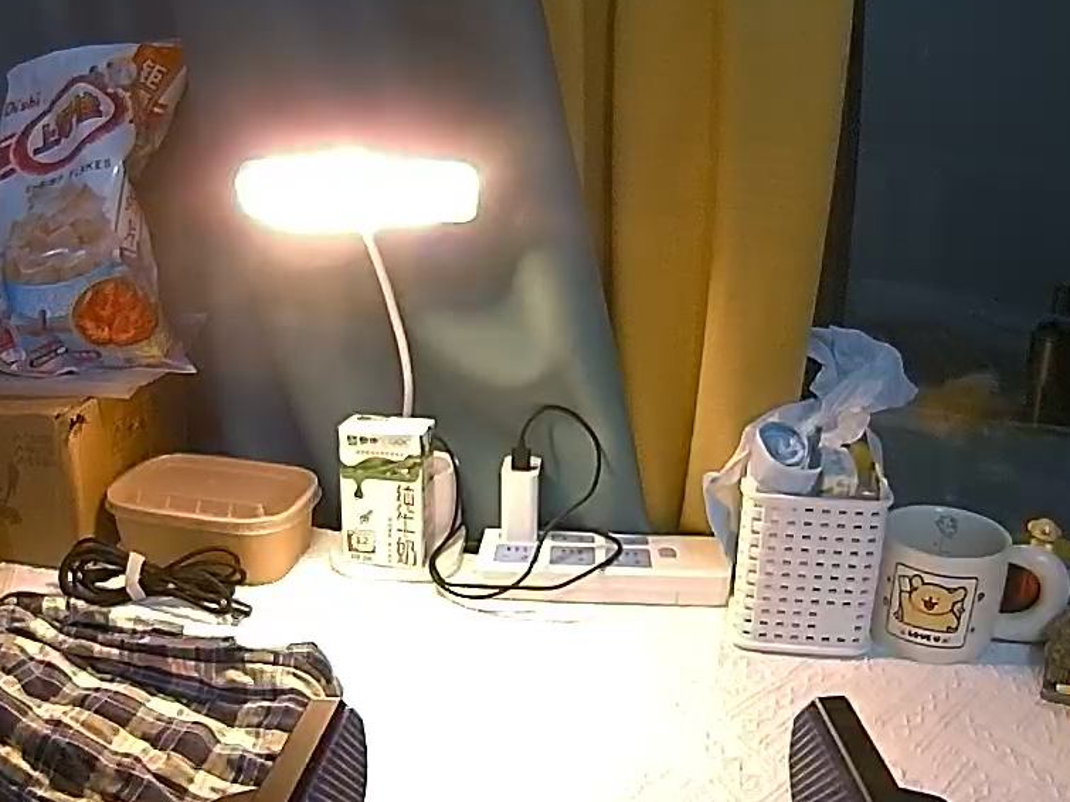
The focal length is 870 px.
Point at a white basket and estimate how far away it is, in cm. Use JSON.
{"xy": [805, 574], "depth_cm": 55.6}
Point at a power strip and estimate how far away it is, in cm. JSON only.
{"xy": [663, 568], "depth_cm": 64.5}
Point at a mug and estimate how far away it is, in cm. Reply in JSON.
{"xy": [947, 561], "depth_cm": 53.9}
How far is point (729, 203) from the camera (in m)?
0.54
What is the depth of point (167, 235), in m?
0.68
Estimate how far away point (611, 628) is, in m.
0.60
